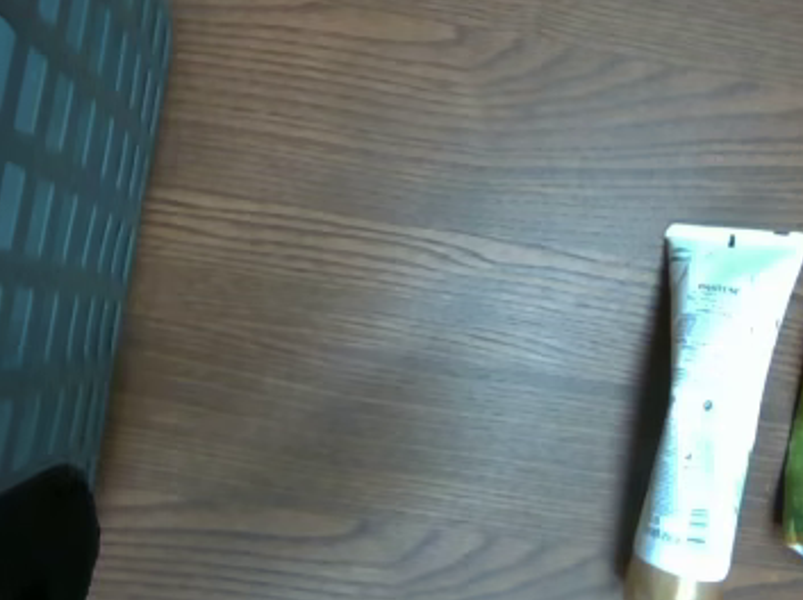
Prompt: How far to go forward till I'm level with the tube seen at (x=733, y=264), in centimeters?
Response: 28.2

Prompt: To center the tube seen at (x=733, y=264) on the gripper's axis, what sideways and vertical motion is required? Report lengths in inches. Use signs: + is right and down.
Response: [5.5, 4.4]

